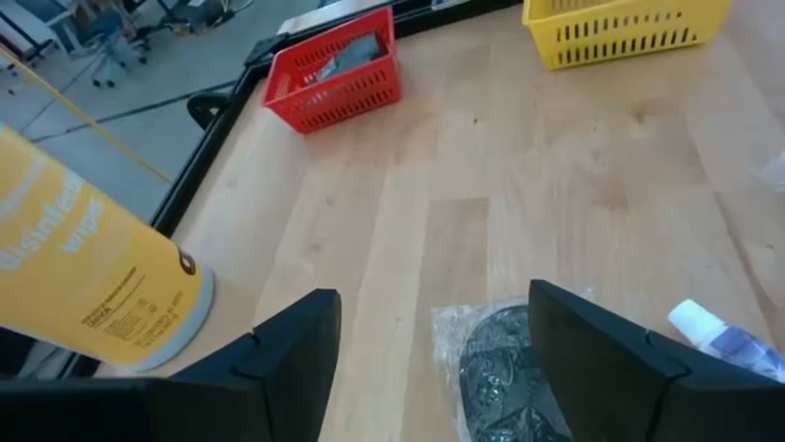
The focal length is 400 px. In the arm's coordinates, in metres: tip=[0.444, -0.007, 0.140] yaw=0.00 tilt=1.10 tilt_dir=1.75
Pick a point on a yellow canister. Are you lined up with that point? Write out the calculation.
Yellow canister: pixel (85, 283)
Going straight down, the gripper lands at: (504, 429)
Error right in the picture ~ -0.244 m
Error up in the picture ~ 0.087 m
Picture right, in the arm's axes = (cos(yaw), sin(yaw)) = (cos(0.00), sin(0.00)) = (1.000, 0.000)
Picture up, in the arm's axes = (-sin(yaw), cos(yaw)) = (0.000, 1.000)
Move = error right * picture right + error up * picture up = -0.244 * (1.000, 0.000) + 0.087 * (0.000, 1.000) = (-0.244, 0.087) m
New position = tip + move = (0.444, -0.007) + (-0.244, 0.087) = (0.200, 0.080) m
Distance to move = sqrt((-0.244)**2 + 0.087**2) = 0.259 m
Lined up (within 0.02 m)? 0.259 >= 0.02, so no
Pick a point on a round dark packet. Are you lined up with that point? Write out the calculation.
Round dark packet: pixel (509, 376)
Going straight down, the gripper lands at: (504, 429)
Error right in the picture ~ 0.008 m
Error up in the picture ~ 0.027 m
Picture right, in the arm's axes = (cos(yaw), sin(yaw)) = (cos(0.00), sin(0.00)) = (1.000, 0.000)
Picture up, in the arm's axes = (-sin(yaw), cos(yaw)) = (0.000, 1.000)
Move = error right * picture right + error up * picture up = 0.008 * (1.000, 0.000) + 0.027 * (0.000, 1.000) = (0.008, 0.027) m
New position = tip + move = (0.444, -0.007) + (0.008, 0.027) = (0.452, 0.020) m
Distance to move = sqrt(0.008**2 + 0.027**2) = 0.028 m
Lined up (within 0.02 m)? 0.028 >= 0.02, so no
